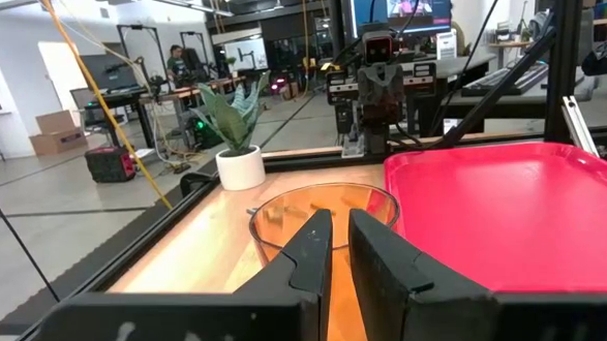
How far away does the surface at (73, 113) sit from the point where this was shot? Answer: 5.52 meters
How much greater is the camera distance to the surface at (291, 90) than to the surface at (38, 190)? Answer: 1.79 meters
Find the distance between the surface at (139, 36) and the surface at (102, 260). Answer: 3.98 meters
